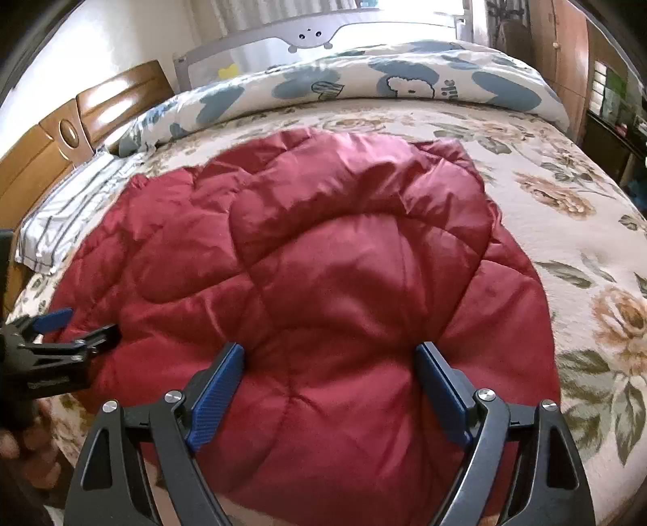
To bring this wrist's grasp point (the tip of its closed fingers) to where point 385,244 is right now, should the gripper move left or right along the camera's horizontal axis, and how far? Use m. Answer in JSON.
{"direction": "right", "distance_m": 0.028}

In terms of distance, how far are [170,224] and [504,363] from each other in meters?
0.22

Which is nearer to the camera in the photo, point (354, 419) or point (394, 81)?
point (354, 419)

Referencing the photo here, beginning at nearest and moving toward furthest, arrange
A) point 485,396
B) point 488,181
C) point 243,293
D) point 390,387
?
point 485,396
point 390,387
point 243,293
point 488,181

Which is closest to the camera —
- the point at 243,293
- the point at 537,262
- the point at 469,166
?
the point at 243,293

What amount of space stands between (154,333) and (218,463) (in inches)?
3.17

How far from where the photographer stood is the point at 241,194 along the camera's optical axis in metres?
0.16

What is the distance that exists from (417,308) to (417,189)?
0.260ft

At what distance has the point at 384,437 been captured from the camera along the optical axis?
8.0cm

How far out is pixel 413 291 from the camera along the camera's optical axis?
110mm

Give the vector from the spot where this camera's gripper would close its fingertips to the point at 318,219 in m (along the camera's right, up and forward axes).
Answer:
(-0.007, 0.069, 0.006)

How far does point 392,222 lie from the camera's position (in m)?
0.13

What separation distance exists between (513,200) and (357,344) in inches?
12.46

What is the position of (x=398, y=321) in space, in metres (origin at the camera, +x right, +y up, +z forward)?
(0.031, -0.019, 0.107)

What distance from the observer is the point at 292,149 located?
0.622 feet

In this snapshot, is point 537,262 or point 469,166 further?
point 537,262

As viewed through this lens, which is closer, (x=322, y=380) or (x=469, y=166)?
(x=322, y=380)

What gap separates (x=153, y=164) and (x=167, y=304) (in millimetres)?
813

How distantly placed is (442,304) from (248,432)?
0.336ft

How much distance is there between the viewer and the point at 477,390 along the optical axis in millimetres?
71

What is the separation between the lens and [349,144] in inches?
7.00

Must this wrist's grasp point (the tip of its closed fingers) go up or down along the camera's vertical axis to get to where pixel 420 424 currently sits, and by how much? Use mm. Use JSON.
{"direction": "down", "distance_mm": 23}

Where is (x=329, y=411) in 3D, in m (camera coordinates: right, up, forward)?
(0.000, -0.051, 0.087)

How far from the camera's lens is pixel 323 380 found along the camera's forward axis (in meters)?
0.10

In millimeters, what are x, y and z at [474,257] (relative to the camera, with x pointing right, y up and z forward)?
(79, 11, 118)

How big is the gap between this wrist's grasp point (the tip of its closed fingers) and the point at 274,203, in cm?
8.7

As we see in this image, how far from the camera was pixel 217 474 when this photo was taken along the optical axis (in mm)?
71
